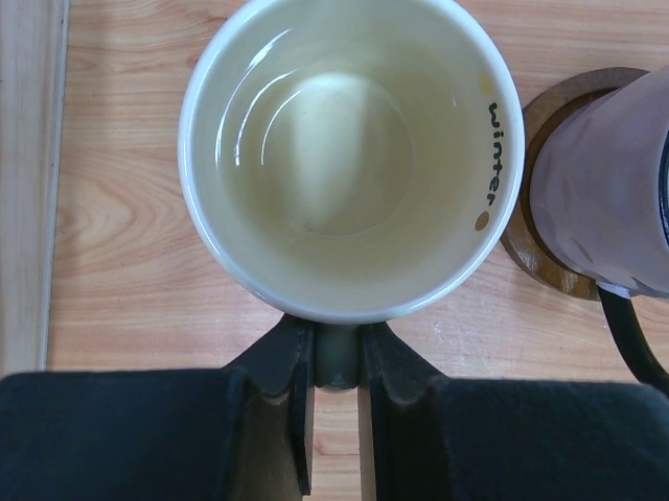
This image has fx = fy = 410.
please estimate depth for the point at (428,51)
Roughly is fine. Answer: 109 mm
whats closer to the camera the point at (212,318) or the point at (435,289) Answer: The point at (435,289)
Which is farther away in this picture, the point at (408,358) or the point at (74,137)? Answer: The point at (74,137)
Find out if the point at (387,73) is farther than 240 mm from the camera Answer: No
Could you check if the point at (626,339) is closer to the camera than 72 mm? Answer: No
